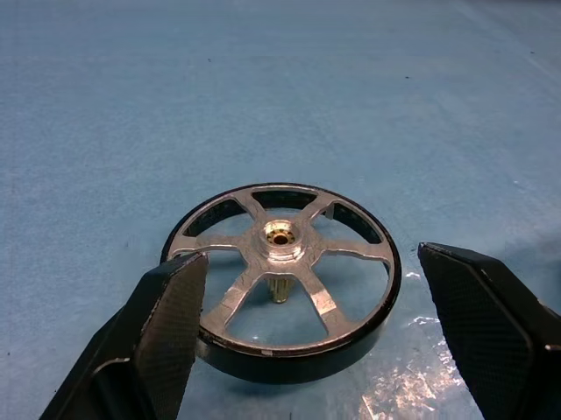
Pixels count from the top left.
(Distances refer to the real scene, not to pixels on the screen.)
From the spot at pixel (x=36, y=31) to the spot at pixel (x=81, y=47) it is 0.03 metres.
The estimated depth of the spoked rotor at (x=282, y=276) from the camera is 0.11 metres.
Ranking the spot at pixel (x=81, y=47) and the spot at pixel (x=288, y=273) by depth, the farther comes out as the spot at pixel (x=81, y=47).
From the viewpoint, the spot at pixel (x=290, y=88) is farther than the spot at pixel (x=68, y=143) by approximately 0.08 metres.
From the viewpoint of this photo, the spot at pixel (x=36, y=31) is 0.24 metres away.
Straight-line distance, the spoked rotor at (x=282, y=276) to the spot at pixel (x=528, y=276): 0.14 metres.
